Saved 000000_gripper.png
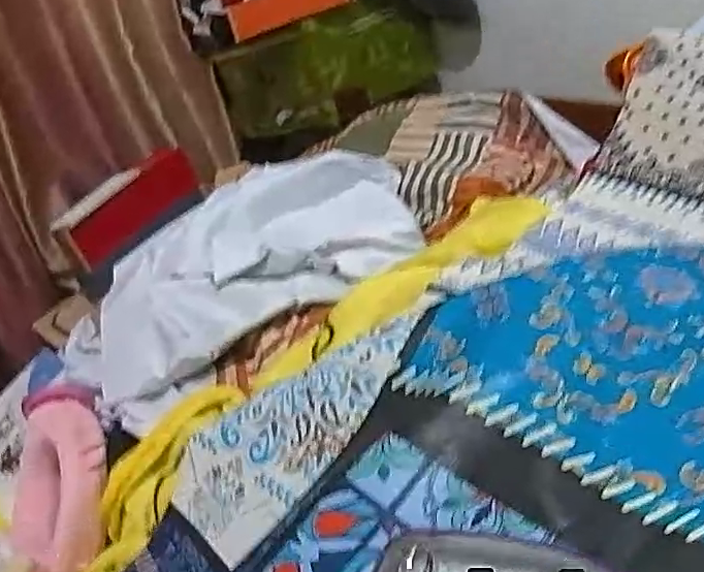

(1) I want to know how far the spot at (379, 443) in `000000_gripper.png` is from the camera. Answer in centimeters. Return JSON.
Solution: {"value_cm": 27.7}
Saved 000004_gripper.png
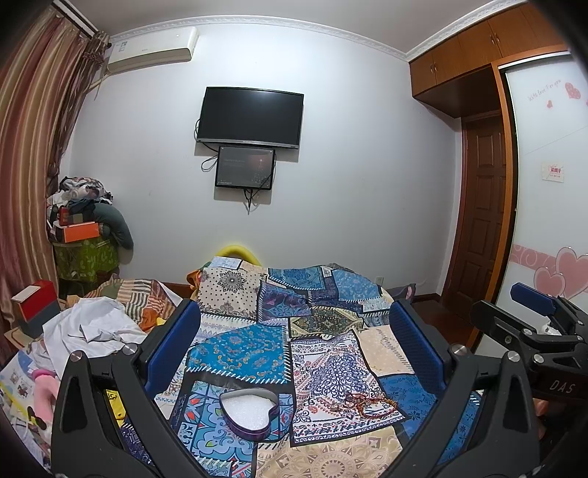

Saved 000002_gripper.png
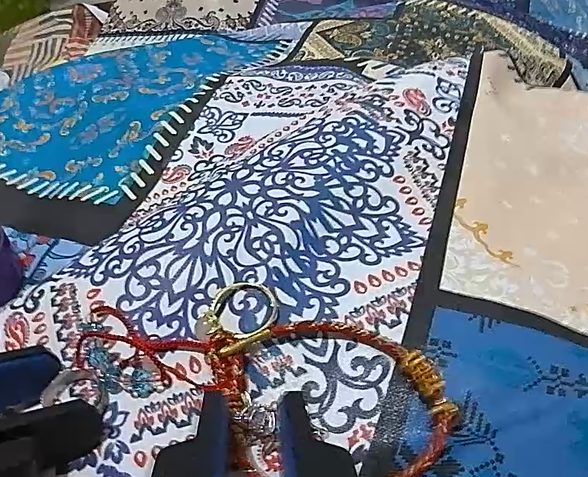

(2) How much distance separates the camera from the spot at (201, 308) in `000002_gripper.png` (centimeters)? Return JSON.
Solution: {"value_cm": 14.8}
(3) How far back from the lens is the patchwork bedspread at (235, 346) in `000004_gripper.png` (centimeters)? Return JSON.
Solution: {"value_cm": 47.0}
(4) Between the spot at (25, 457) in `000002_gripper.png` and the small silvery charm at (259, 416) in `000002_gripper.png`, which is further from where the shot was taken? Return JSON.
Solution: {"value": "small silvery charm at (259, 416) in `000002_gripper.png`"}
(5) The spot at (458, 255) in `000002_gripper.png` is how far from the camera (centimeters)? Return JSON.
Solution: {"value_cm": 16.0}
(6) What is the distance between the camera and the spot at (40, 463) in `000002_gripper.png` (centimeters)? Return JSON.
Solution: {"value_cm": 9.9}
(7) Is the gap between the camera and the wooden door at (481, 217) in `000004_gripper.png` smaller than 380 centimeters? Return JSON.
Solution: {"value": true}
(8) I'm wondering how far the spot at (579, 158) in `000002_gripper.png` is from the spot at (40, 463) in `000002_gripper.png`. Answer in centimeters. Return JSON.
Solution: {"value_cm": 27.2}
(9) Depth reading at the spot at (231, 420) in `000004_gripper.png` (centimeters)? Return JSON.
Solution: {"value_cm": 24.7}
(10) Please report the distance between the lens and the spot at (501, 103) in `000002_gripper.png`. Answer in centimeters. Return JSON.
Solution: {"value_cm": 23.4}
